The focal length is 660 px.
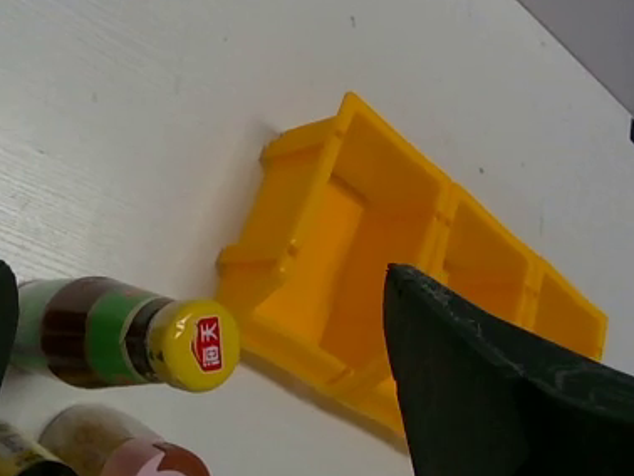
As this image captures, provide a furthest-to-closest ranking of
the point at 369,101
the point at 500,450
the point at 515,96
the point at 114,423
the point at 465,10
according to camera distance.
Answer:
the point at 515,96, the point at 465,10, the point at 369,101, the point at 114,423, the point at 500,450

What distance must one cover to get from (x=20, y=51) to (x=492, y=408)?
0.373 metres

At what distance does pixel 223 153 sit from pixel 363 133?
0.327 feet

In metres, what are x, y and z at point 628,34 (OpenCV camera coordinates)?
(0.347, -0.231, 0.783)

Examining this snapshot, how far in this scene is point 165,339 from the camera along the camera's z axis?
22.3 cm

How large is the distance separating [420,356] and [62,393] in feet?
1.030

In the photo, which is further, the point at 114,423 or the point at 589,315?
the point at 589,315

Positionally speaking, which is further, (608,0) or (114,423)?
(608,0)

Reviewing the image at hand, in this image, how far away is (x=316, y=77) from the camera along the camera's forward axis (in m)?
0.538

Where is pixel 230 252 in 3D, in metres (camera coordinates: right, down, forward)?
(-0.060, 0.010, 0.449)

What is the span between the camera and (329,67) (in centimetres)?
54.8

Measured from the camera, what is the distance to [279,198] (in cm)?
45.3

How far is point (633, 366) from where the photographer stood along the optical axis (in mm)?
843

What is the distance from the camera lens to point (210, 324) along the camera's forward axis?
23.3cm

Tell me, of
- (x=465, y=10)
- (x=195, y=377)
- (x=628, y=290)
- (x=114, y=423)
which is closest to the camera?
(x=195, y=377)

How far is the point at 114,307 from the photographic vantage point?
257 millimetres

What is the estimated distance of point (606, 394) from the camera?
8.1 cm

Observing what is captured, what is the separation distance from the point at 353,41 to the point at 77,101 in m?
0.264

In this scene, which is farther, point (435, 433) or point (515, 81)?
point (515, 81)

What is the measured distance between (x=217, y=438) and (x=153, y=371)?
9.29 inches

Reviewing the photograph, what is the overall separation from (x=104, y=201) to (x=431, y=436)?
13.02 inches

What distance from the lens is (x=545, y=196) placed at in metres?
0.752

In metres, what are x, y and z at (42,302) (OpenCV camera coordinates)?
(-0.128, 0.031, 0.296)
